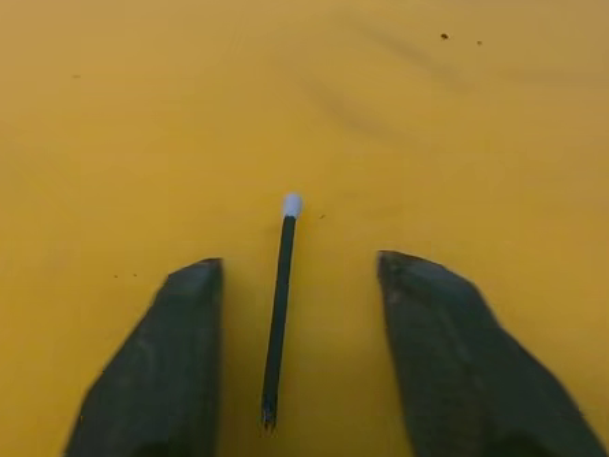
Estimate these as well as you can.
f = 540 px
The camera sees the spot at column 145, row 379 at a depth of 0.065 meters.
The estimated distance from the short dark match at column 279, row 308 to the spot at column 315, row 434 is 0.024 meters.
Given the spot at column 522, row 374 and the short dark match at column 279, row 308, the farther one from the lens is the short dark match at column 279, row 308.
